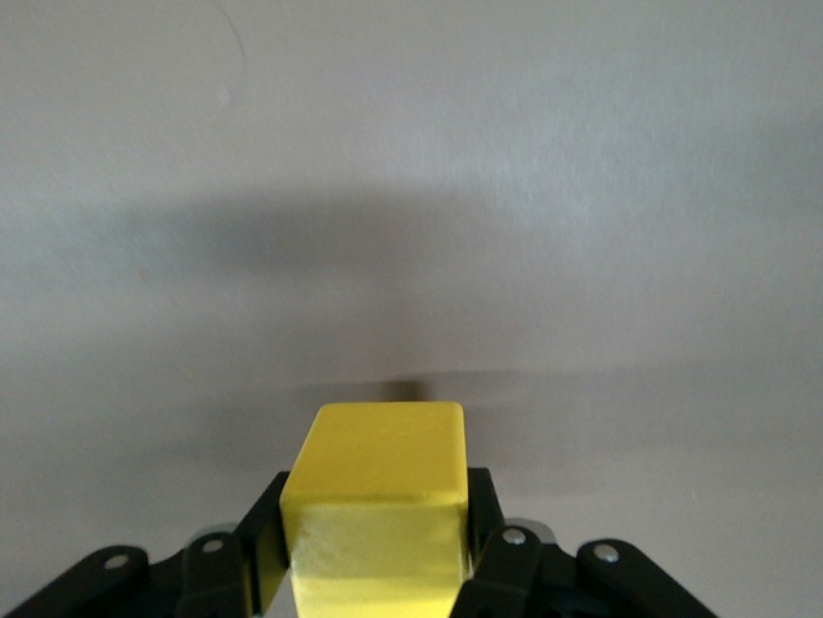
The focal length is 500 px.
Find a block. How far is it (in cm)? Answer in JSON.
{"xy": [376, 492], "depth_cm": 12.9}
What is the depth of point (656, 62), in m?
0.17
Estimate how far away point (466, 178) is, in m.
0.18
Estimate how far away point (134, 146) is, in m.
0.19
